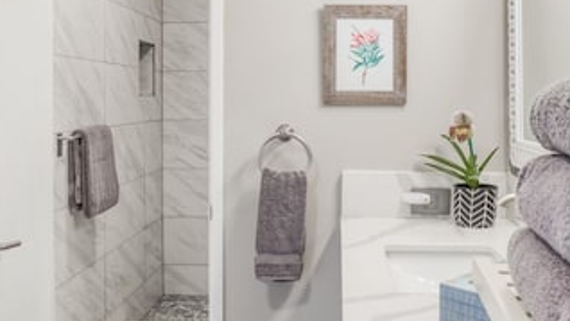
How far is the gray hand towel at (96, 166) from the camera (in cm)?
219.1
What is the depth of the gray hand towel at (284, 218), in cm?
182.7
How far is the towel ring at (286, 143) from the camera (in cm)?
192.7
